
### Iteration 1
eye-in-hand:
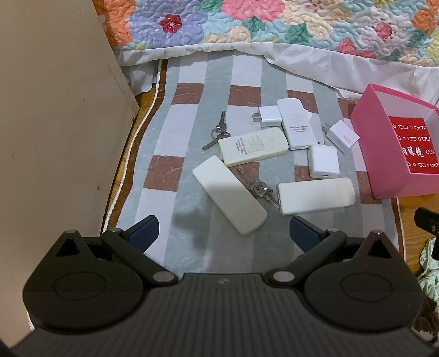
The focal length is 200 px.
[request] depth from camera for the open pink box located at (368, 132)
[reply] In camera coordinates, the open pink box located at (368, 132) has a depth of 327 mm.
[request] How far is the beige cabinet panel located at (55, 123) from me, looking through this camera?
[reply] The camera depth at the beige cabinet panel located at (55, 123) is 201 mm.
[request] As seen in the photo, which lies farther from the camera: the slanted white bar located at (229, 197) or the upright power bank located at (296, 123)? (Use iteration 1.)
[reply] Between the slanted white bar located at (229, 197) and the upright power bank located at (296, 123), the one lying at greater depth is the upright power bank.

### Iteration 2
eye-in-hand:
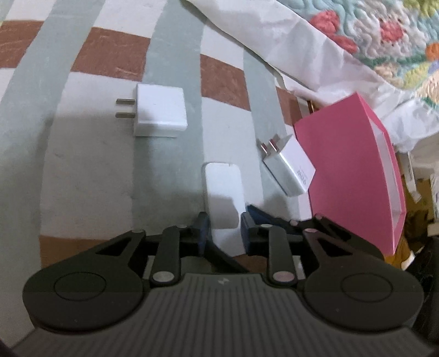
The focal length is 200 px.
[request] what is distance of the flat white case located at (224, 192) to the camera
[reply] The z-distance from the camera to the flat white case located at (224, 192) is 187 mm.
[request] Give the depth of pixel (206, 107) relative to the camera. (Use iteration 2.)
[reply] The image puts pixel (206, 107) at a depth of 202 mm.

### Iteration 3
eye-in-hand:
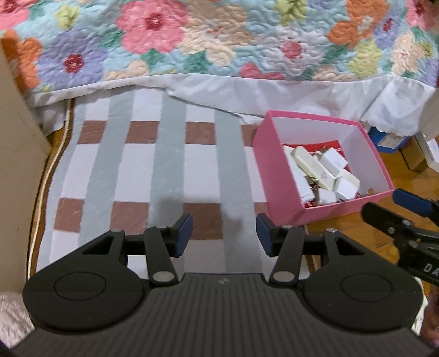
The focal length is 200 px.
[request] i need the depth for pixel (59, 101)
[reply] The distance from the camera to pixel (59, 101) is 368 mm.
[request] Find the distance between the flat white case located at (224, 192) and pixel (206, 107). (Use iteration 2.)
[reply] A straight line from the flat white case located at (224, 192) to pixel (206, 107) would be 88 mm long.
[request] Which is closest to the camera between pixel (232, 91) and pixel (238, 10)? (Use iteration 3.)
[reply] Of pixel (232, 91) and pixel (238, 10), the lower depth value goes to pixel (238, 10).
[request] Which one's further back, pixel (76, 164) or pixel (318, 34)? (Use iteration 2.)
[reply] Of pixel (76, 164) and pixel (318, 34), the one farther from the camera is pixel (318, 34).
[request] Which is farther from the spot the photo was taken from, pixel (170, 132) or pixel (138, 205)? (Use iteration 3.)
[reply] Between pixel (138, 205) and pixel (170, 132), the one that lies farther from the camera is pixel (170, 132).
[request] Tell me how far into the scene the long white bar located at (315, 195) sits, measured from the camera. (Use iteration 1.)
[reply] Measured from the camera, the long white bar located at (315, 195) is 306 mm away.
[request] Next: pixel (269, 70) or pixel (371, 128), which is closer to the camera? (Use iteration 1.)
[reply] Looking at pixel (269, 70) and pixel (371, 128), what sits nearer the lens is pixel (371, 128).
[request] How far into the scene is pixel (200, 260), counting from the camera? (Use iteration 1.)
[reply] The depth of pixel (200, 260) is 288 mm.
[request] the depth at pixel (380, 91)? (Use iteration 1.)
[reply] Pixel (380, 91) is at a depth of 311 mm.
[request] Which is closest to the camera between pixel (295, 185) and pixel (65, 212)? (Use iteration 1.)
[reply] For pixel (295, 185) versus pixel (65, 212), closer to the camera is pixel (65, 212).
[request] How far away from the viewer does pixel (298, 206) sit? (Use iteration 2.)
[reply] Pixel (298, 206) lies at roughly 246 mm from the camera.
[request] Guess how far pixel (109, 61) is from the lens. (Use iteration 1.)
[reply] Pixel (109, 61) appears at a camera distance of 302 mm.
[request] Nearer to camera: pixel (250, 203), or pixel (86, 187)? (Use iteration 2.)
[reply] Comparing how far pixel (250, 203) and pixel (86, 187) are from the camera, the nearer is pixel (86, 187).
